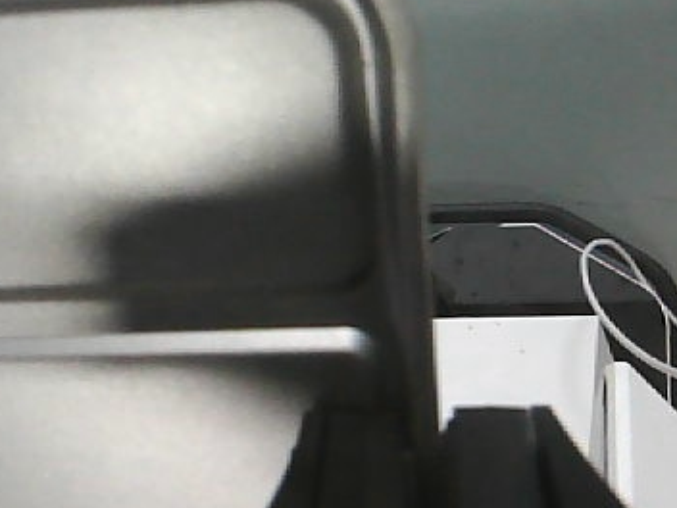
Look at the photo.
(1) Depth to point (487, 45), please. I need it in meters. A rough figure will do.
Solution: That's 0.93 m.
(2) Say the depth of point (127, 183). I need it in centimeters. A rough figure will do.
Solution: Depth: 13 cm.
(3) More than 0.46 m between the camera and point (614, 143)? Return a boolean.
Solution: True
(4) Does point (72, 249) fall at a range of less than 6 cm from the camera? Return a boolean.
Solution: False
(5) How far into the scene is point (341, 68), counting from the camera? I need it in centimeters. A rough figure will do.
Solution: 12 cm.
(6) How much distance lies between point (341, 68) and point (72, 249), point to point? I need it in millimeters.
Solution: Close to 45 mm.
